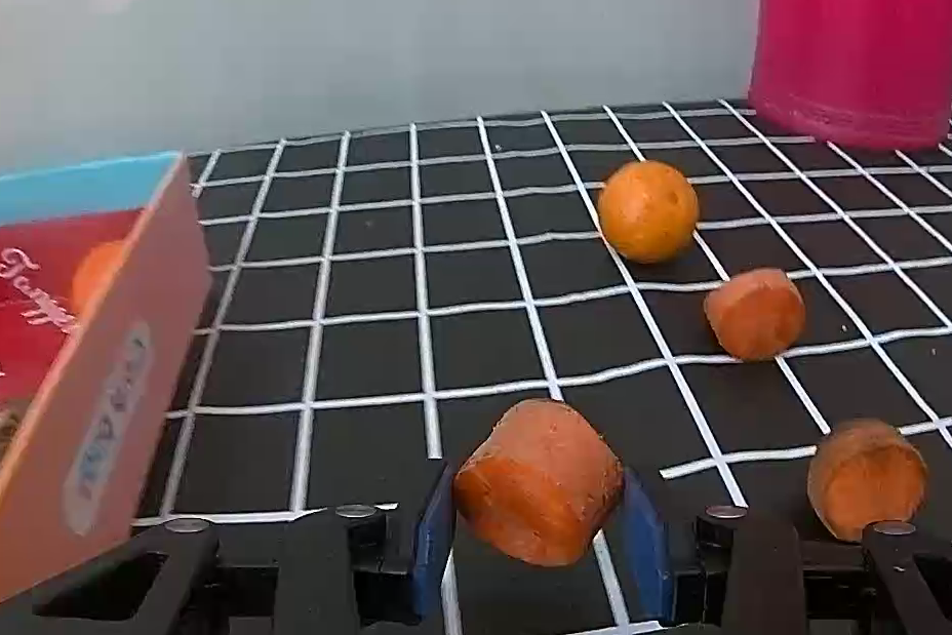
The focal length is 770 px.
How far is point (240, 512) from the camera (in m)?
0.191
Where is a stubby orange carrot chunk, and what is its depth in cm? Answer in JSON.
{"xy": [538, 486], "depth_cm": 13.3}
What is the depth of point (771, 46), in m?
0.425
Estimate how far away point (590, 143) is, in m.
0.408
